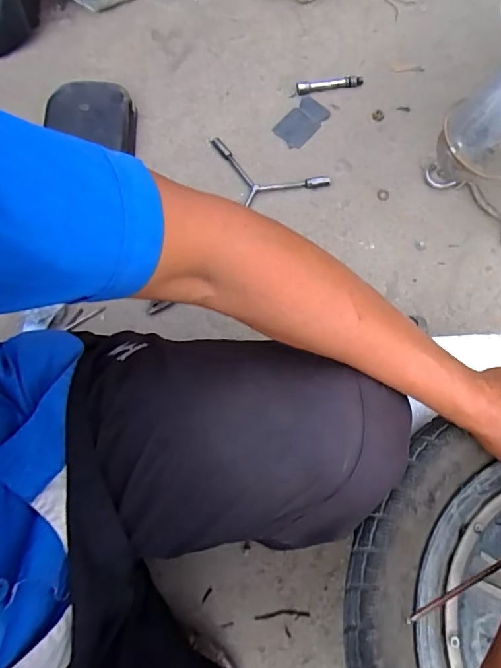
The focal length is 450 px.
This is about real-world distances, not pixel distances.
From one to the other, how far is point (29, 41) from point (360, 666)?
1131 millimetres

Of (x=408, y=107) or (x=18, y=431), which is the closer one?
(x=18, y=431)

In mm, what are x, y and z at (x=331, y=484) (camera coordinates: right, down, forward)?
(63, 107, 347)

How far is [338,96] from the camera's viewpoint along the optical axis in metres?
0.867

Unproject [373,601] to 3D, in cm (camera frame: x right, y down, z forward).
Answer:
(10.1, 20.3, 37.8)

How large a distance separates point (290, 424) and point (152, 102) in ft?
2.588

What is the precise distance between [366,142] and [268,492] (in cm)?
72.7

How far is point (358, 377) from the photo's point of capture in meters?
0.353

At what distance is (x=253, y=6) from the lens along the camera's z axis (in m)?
0.959

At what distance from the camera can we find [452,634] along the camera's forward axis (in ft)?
1.222

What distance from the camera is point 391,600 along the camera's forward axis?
14.84 inches

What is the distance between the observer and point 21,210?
8.88 inches

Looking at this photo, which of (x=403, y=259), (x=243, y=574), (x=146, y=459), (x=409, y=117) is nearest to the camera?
(x=146, y=459)

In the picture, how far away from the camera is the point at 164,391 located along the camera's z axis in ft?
1.307

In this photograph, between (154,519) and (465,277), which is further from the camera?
(465,277)

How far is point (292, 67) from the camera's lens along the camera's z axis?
913mm

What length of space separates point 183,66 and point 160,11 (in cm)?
19.0

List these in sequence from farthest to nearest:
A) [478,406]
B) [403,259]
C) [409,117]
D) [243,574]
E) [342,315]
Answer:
[409,117], [403,259], [243,574], [478,406], [342,315]

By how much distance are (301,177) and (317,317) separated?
22.79 inches

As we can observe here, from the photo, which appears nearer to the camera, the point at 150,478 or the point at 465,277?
the point at 150,478

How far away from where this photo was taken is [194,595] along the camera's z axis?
0.688 metres

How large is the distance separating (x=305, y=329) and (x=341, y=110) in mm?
723

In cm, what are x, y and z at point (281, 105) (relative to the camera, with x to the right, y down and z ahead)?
(6.6, -48.4, 88.8)
